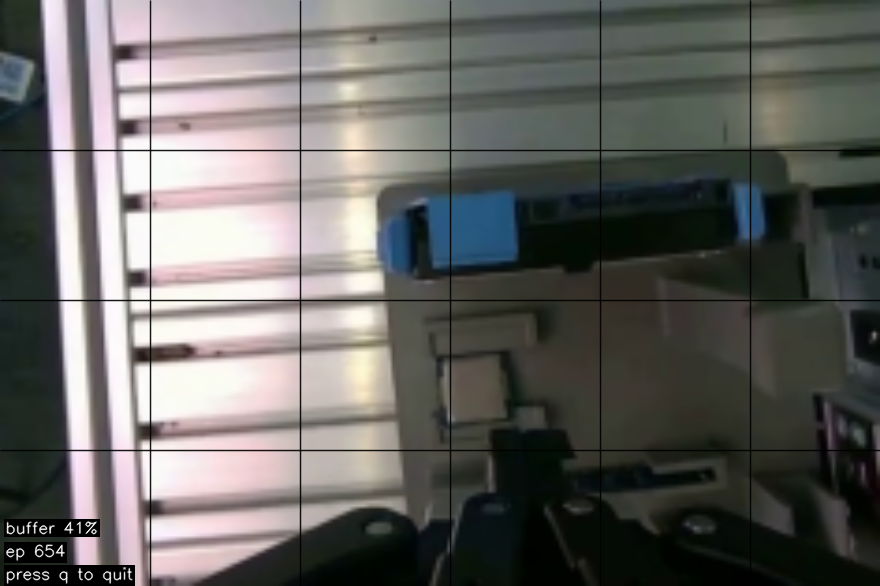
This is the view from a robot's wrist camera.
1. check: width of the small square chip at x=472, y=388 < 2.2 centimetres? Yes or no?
no
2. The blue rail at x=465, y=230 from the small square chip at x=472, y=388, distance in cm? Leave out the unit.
16.4
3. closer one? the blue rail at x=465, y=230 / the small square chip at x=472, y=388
blue rail
